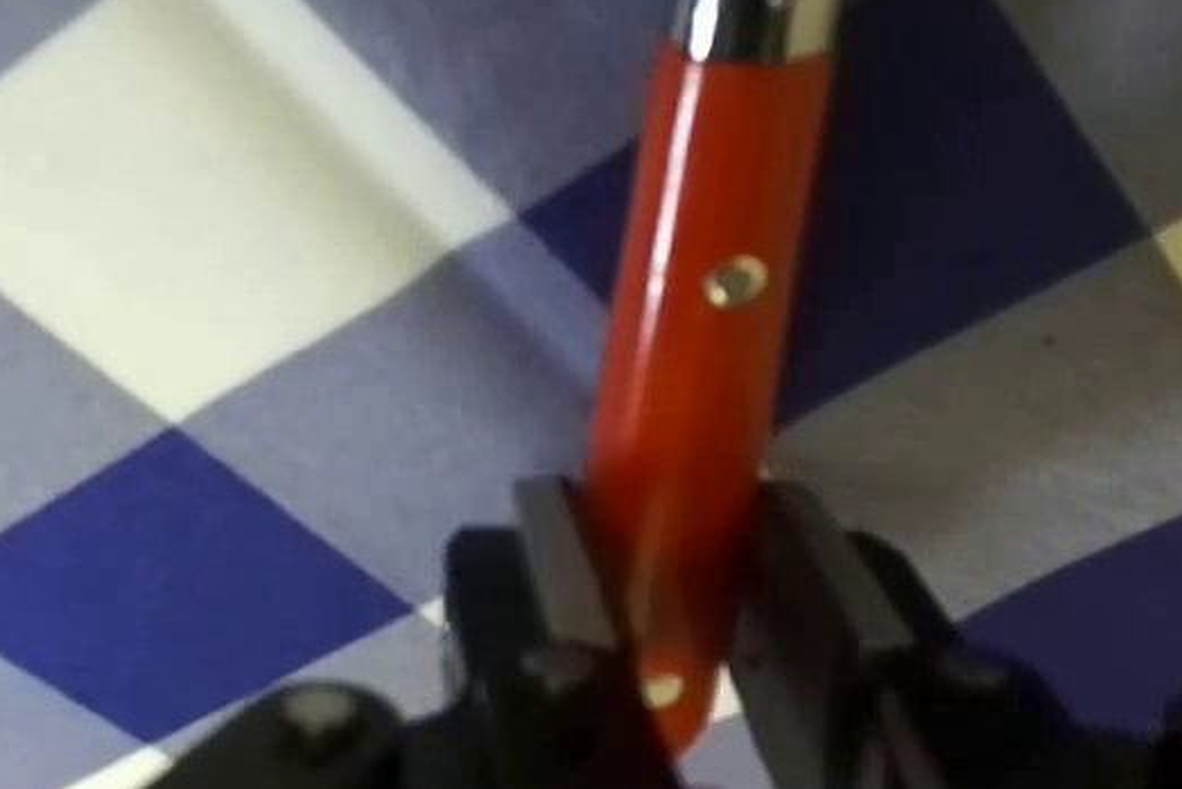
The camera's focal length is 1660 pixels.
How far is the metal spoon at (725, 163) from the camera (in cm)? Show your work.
Actual size ~ 1.5 cm
Edges: (637, 147), (817, 180)
Size in the image = sqrt((817 - 637)**2 + (180 - 147)**2) = 183 px
Distance = focal length * actual size / size in the image = 1660 * 1.5 / 183 = 13.6 cm
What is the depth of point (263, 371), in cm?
17.3
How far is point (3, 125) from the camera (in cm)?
15.1
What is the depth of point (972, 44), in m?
0.148
